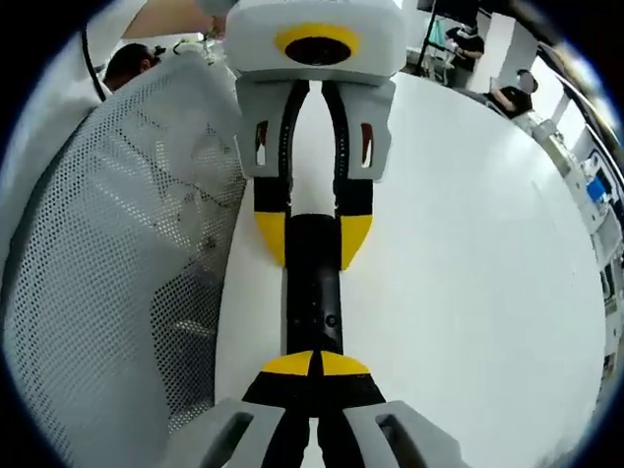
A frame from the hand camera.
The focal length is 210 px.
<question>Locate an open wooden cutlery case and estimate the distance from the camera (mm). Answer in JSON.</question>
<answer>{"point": null, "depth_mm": null}</answer>
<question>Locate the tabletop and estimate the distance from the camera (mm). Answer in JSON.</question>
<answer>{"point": [470, 255], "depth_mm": 166}</answer>
